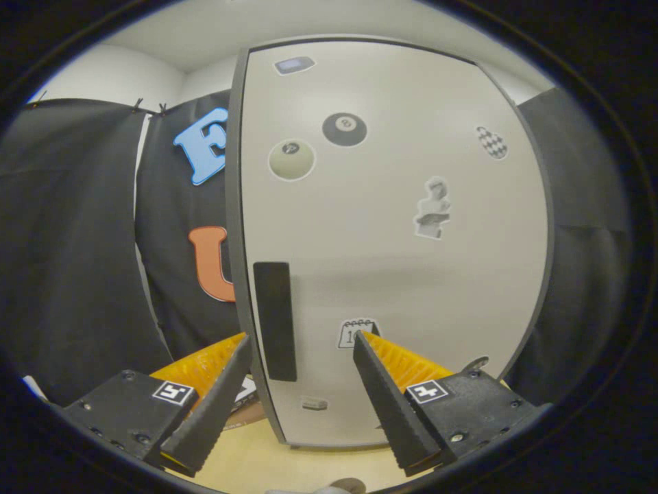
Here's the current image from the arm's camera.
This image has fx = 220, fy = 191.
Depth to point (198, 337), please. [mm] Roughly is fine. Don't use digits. seven hundred eighty-nine millimetres
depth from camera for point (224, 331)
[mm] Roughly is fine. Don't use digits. seven hundred seventy-eight millimetres
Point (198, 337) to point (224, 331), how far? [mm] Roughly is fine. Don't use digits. one hundred sixty millimetres
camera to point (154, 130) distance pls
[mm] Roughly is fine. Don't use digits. seven hundred eighty-two millimetres
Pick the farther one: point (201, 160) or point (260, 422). point (201, 160)
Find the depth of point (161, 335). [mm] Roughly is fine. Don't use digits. seven hundred eighty-four millimetres
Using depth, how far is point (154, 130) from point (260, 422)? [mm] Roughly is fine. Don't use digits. one thousand five hundred forty millimetres
